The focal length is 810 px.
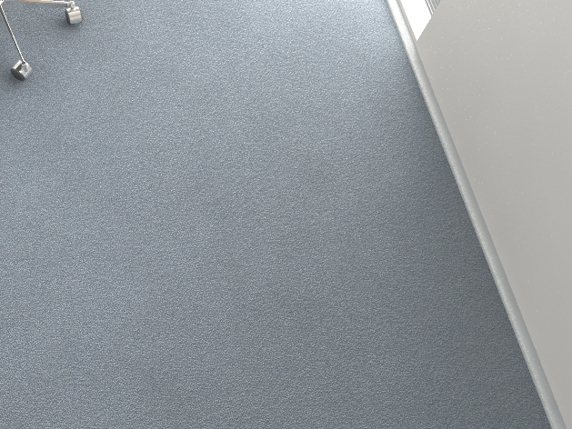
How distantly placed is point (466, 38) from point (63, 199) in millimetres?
1432

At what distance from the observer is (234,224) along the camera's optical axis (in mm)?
2639

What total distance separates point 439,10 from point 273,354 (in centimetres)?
133

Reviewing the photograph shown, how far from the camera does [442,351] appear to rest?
2619 mm

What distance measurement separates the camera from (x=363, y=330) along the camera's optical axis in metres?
2.59

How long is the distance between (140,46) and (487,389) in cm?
163

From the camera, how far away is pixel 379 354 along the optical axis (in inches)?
101

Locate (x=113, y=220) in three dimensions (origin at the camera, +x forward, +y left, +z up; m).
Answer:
(2.55, 0.55, -0.02)

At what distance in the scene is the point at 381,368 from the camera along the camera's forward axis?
2551mm

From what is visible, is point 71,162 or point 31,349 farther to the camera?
point 71,162

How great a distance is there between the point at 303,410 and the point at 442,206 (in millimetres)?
870

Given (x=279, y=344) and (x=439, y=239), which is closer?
(x=279, y=344)

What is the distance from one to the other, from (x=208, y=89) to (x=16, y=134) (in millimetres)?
681

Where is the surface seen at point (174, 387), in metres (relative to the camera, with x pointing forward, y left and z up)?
(2.39, 0.33, -0.51)

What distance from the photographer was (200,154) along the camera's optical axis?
272cm

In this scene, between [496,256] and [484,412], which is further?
[496,256]

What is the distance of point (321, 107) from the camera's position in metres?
2.89

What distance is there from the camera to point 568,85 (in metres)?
2.28

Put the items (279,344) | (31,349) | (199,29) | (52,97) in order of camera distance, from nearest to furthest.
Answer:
(31,349)
(279,344)
(52,97)
(199,29)

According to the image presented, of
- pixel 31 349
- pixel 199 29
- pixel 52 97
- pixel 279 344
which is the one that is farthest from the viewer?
pixel 199 29

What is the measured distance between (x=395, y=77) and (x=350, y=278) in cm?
83

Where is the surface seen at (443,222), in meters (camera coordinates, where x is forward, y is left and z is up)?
(2.81, -0.53, -0.02)

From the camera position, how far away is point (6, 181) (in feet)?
8.30
